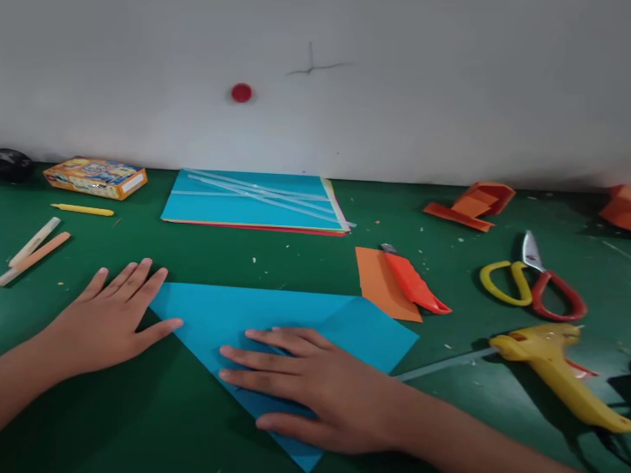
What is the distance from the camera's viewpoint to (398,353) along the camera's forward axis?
0.33 m

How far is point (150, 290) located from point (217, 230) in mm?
169

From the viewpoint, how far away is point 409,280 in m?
0.41

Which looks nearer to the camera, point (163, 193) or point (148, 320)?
point (148, 320)

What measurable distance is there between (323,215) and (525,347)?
316mm

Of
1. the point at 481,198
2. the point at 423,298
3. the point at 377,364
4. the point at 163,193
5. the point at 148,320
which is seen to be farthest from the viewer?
the point at 481,198

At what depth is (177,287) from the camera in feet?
1.00

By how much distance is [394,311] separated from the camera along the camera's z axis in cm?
37.7

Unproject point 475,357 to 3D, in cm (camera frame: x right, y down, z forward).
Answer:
(16.4, 17.4, 36.1)

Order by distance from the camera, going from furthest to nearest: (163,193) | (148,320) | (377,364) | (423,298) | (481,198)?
1. (481,198)
2. (163,193)
3. (423,298)
4. (377,364)
5. (148,320)

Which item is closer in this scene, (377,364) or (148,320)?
(148,320)

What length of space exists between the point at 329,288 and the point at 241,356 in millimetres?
165

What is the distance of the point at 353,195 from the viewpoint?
598 millimetres

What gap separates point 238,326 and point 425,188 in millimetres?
569

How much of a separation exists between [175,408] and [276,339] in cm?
12.3

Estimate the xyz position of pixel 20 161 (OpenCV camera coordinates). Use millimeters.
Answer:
(-504, -180, 353)

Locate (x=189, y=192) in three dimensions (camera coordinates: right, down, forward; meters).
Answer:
(-0.223, -0.107, 0.459)

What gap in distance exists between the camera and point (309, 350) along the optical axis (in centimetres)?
26.8

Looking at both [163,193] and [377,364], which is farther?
[163,193]

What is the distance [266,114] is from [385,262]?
1.424 feet

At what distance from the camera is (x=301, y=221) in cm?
47.6

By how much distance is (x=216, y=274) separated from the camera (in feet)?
1.13

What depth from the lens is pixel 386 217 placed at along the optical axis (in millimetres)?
553
